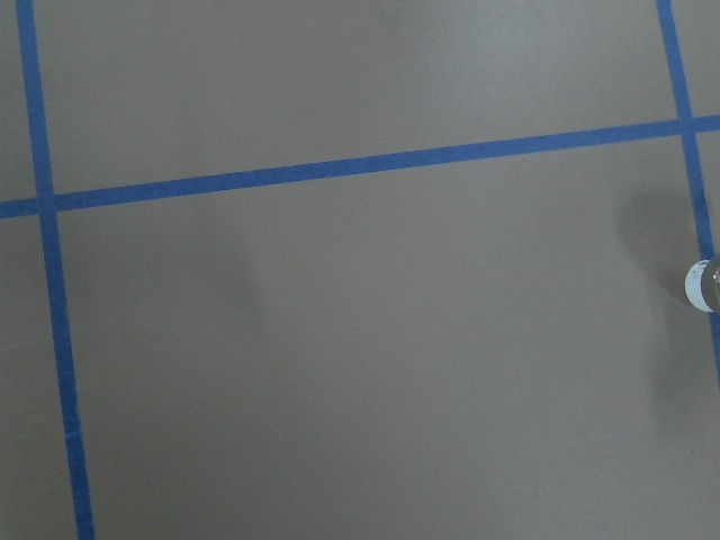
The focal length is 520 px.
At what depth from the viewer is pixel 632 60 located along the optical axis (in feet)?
1.103

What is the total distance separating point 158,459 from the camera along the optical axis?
1.036 ft

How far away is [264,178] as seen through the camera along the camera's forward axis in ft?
1.059

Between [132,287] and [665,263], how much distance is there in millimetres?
335

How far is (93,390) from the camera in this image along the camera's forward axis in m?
0.315

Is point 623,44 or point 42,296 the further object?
point 623,44

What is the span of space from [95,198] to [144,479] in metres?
0.173

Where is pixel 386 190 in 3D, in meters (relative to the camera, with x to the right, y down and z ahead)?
(0.016, -0.051, 0.326)

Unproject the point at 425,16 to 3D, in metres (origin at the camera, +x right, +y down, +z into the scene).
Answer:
(0.042, -0.162, 0.330)

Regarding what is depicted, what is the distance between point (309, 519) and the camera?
1.049 feet

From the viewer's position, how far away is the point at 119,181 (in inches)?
12.52

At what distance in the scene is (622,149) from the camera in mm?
334

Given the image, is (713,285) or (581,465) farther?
(581,465)

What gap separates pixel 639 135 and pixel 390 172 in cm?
16.3

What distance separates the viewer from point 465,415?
326 millimetres

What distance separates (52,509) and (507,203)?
1.099ft

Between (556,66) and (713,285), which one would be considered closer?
(713,285)

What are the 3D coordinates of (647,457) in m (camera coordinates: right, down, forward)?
(0.183, 0.118, 0.331)

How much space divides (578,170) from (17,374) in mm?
368

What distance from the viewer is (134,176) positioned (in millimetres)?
319

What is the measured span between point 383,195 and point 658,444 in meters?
0.237
